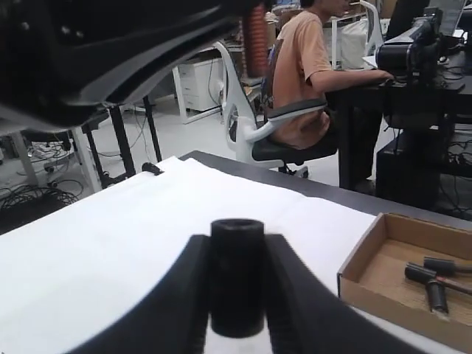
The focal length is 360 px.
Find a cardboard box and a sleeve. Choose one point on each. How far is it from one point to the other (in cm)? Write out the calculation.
Cardboard box: pixel (367, 265), depth ≈ 49.0 cm
Sleeve: pixel (312, 47), depth ≈ 139.4 cm
Difference in the image plane ≈ 58.6 cm
Depth difference = 139.4 - 49.0 = 90.4 cm
Distance = √(difference in the image plane² + depth difference²) = √(58.6² + 90.4²) = 107.7 cm
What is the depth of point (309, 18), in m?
1.42
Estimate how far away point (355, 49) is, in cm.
412.3
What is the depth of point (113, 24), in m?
0.12
